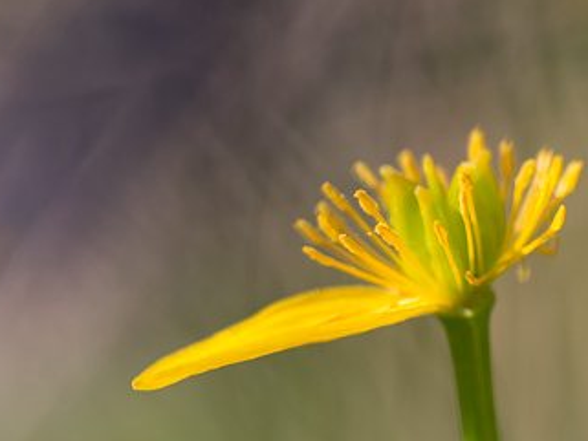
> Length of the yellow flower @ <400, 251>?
2.5 cm
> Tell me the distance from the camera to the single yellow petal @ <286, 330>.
11.0 cm
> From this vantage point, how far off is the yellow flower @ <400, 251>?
11.8 cm
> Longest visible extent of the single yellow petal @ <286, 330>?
1.5 cm
